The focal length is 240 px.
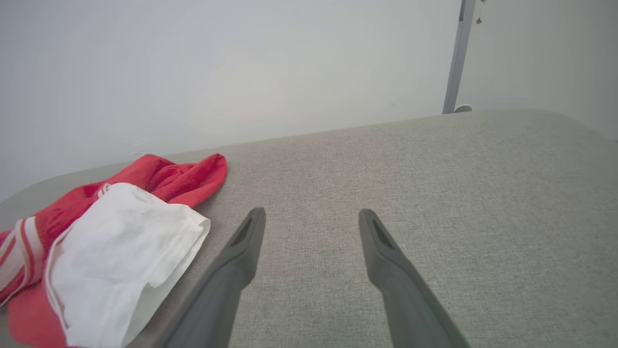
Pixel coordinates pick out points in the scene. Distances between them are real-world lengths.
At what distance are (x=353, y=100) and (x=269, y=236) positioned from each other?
381mm

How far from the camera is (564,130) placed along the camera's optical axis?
0.971 feet

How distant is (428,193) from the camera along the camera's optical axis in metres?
0.24

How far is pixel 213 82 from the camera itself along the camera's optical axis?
1.617 feet

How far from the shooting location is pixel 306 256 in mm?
212

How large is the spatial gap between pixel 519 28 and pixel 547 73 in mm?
144

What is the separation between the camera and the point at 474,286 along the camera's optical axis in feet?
0.57

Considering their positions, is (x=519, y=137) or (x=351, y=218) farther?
(x=519, y=137)

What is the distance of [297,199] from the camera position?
0.27m

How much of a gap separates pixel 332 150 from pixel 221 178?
15.3cm

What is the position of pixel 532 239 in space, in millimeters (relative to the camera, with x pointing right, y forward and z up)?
(183, 190, -54)

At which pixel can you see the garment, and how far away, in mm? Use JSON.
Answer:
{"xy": [120, 241], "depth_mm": 191}

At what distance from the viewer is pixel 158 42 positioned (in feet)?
1.46

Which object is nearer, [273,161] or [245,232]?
[245,232]

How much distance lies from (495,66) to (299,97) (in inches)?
17.65

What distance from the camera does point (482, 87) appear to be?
0.56 m

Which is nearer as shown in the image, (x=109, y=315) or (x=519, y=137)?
(x=109, y=315)

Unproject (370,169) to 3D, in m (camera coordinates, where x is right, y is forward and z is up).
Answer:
(0.073, 0.285, 0.004)
